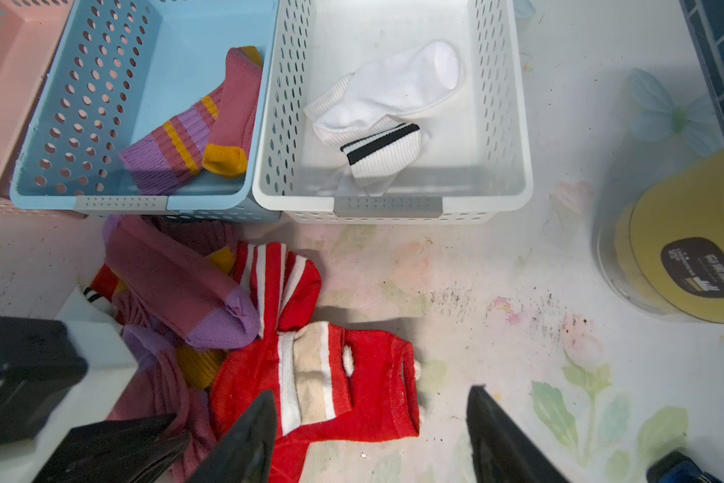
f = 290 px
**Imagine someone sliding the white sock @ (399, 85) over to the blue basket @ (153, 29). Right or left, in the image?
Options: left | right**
left

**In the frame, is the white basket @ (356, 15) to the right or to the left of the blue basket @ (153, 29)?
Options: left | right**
right

